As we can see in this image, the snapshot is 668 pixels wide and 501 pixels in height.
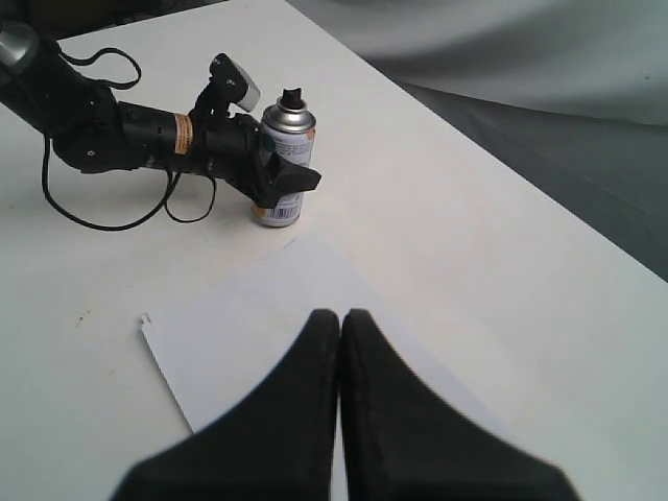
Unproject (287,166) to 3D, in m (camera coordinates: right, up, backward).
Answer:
(-0.048, 0.066, -0.533)

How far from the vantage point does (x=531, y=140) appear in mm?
984

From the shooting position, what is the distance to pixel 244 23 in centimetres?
93.8

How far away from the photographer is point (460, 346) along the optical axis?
1.716 feet

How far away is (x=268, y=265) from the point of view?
57.4 centimetres

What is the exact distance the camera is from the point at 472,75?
101.7cm

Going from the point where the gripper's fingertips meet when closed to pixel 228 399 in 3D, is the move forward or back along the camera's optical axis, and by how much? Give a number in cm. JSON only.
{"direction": "forward", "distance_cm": 35.1}

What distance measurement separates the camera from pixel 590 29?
79.8cm

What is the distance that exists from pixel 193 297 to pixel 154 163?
0.144 meters

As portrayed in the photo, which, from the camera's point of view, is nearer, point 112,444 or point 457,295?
point 112,444

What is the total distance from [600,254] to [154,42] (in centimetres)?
75.3

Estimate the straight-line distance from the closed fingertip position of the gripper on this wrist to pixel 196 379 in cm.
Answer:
39.8

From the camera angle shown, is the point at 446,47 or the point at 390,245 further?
the point at 446,47

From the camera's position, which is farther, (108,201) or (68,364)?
(108,201)

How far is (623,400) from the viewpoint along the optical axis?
49.7 centimetres

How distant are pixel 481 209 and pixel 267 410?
2.027 ft

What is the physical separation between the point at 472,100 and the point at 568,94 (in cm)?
21.0

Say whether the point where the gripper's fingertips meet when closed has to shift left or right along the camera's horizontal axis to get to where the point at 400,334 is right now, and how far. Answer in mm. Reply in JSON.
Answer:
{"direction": "right", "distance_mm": 66}

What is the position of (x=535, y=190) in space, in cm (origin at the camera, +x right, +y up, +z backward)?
(26.8, 5.2, -68.4)

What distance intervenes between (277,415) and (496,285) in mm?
541

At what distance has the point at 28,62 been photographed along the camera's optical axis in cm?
39.6

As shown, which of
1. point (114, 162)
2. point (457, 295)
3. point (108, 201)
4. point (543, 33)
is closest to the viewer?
point (114, 162)

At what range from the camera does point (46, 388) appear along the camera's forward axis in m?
0.469

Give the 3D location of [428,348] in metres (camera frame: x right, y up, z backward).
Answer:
(0.095, -0.119, -0.519)

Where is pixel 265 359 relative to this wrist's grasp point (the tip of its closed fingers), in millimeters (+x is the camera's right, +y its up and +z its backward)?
(-67, -92, -379)

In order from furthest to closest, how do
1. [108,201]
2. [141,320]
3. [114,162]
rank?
[108,201]
[141,320]
[114,162]

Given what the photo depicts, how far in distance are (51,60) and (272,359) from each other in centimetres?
32.0
